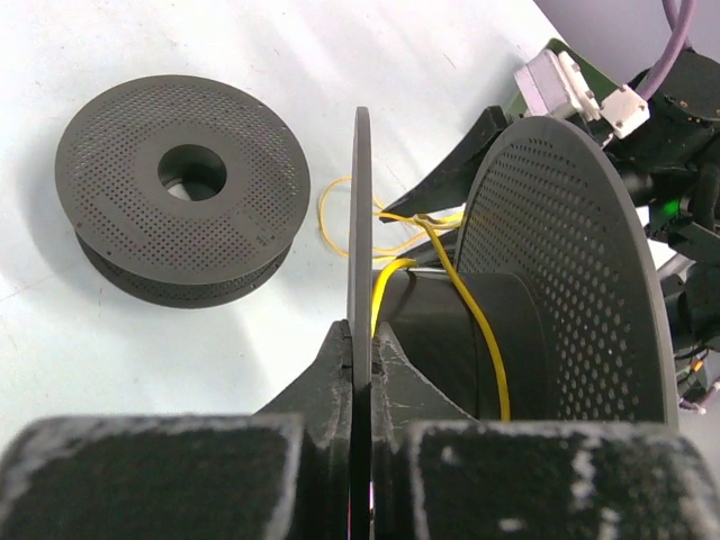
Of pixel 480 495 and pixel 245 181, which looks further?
pixel 245 181

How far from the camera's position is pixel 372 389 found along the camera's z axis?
9.1 cm

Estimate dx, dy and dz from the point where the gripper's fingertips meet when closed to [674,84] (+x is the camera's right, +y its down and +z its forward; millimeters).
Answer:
(183, -128, 128)

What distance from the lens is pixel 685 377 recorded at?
572mm

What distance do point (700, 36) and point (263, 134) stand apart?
25.58 inches

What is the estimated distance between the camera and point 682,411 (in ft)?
1.828

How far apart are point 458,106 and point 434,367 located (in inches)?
21.43

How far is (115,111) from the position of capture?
399mm

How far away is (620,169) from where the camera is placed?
32.6 centimetres

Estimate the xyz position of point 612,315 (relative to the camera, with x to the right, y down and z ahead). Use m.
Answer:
(0.060, 0.011, 0.114)

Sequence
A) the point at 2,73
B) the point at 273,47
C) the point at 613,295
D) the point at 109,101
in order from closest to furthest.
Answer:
the point at 613,295 → the point at 109,101 → the point at 2,73 → the point at 273,47

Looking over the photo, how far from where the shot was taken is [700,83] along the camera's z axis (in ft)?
0.924

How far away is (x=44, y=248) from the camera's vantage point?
40.6cm

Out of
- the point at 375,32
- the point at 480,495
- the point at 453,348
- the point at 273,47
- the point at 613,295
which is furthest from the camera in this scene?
the point at 375,32

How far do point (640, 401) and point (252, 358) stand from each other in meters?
0.364

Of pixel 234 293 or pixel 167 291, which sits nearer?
pixel 167 291

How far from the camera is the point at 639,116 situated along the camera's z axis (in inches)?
10.07

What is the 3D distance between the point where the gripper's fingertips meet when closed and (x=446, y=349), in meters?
0.028

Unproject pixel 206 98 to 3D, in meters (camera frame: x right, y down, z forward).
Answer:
(-0.136, -0.152, 0.431)

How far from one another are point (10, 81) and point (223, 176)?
0.730 ft

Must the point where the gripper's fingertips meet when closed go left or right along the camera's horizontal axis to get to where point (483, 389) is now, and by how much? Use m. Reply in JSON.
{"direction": "right", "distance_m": 0.038}

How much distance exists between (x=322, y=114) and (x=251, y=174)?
17.1 cm

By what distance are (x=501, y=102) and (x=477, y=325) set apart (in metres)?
0.574

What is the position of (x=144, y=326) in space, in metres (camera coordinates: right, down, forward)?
(-0.181, 0.048, 0.409)

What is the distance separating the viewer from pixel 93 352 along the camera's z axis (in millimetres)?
390

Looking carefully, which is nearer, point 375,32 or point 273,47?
point 273,47

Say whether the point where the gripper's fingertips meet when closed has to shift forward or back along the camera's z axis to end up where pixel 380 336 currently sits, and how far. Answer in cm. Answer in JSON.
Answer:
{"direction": "back", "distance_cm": 2.3}
